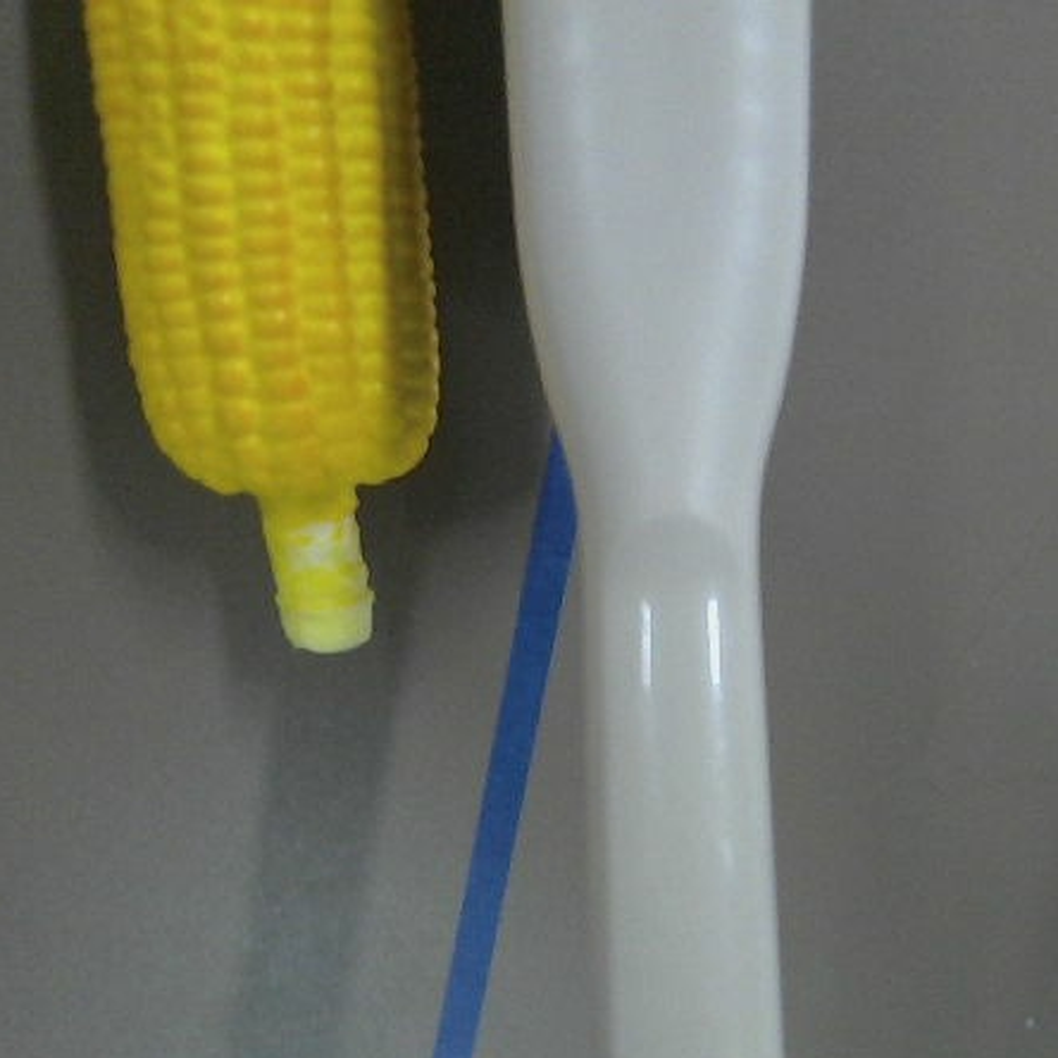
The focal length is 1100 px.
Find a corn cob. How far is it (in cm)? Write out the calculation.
Position in the image: (256, 117)
Edge pixels: (129, 332), (433, 306)
Size in the image = √((433 − 129)² + (332 − 306)²) = 305 px
Real size ≈ 4.7 cm
Depth = focal length × real size / size in the image = 1100 × 4.7 / 305 = 17.0 cm
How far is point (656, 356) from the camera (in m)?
0.127
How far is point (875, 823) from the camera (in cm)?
29.6
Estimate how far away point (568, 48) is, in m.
0.127
